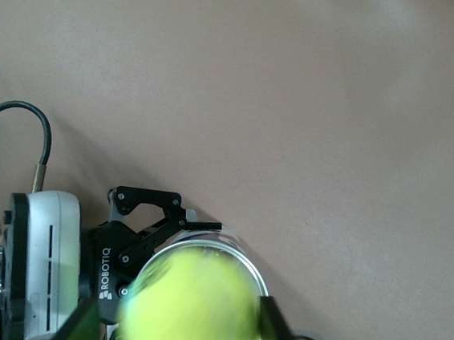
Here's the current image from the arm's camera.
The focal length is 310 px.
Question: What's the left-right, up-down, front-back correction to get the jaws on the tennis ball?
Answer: Move 0.006 metres right, 0.005 metres down and 0.014 metres back.

